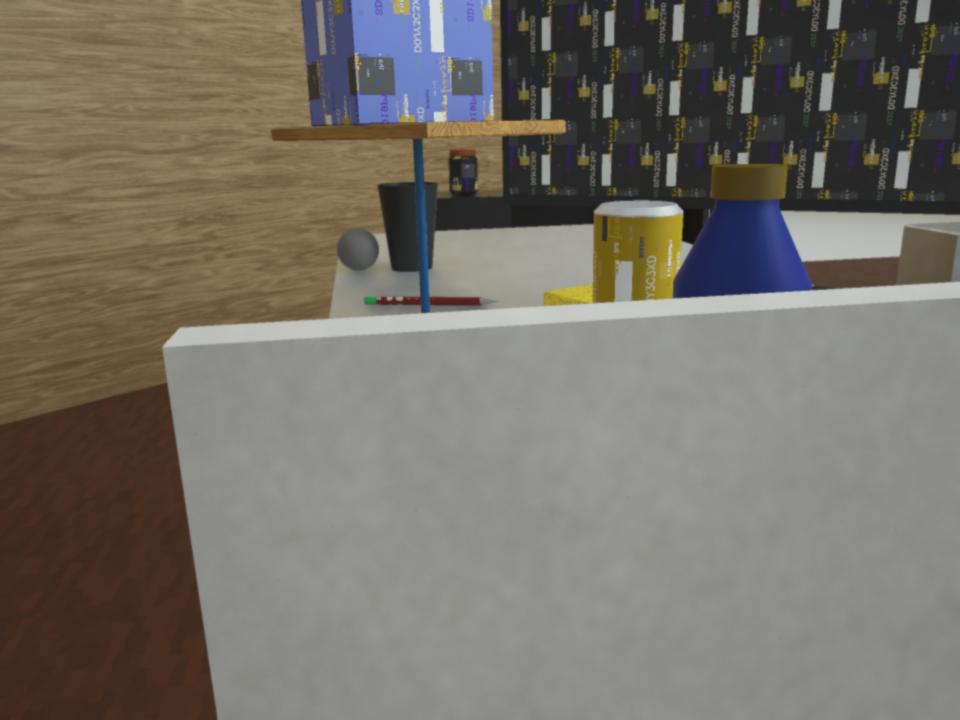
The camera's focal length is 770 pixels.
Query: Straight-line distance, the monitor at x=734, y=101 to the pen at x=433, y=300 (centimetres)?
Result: About 35.6 centimeters, straight-line.
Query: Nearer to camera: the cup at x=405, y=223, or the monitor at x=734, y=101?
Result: The monitor is the nearer one.
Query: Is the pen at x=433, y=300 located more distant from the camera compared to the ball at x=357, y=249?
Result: no
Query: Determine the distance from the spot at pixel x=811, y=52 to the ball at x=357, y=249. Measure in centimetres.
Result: That's roughly 57.6 centimeters.
